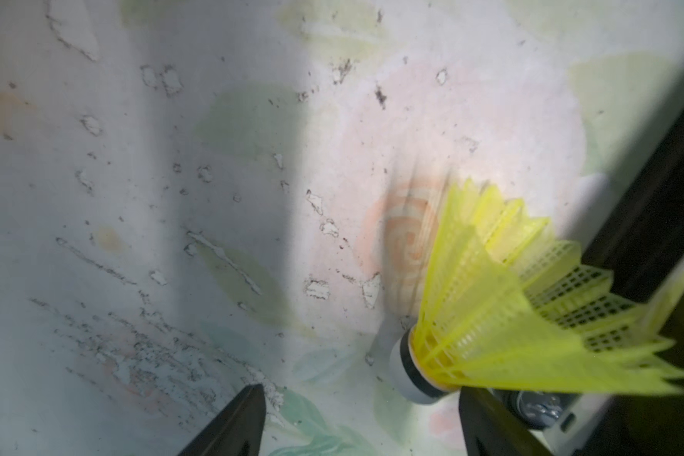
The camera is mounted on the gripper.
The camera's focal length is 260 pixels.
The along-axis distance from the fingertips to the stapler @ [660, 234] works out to 1.8 centimetres.
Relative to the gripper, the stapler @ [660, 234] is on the right.
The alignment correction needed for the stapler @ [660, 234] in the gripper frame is 10.2 centimetres to the right and 5.0 centimetres up.
